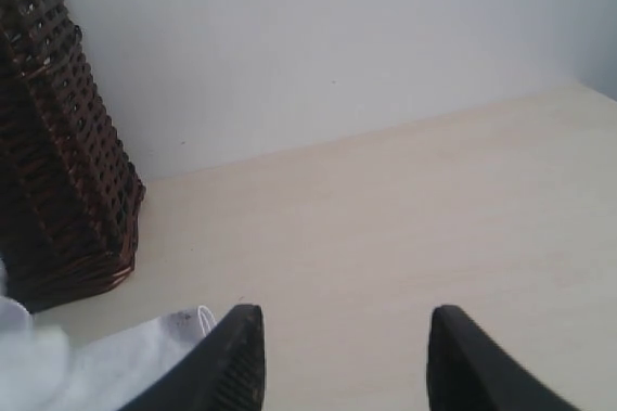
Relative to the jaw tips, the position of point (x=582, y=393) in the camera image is lower.
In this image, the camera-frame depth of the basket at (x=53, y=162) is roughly 459 millimeters.
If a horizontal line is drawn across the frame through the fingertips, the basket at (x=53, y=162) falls above it.
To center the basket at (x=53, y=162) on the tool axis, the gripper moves 246 millimeters to the left and 60 millimeters down.
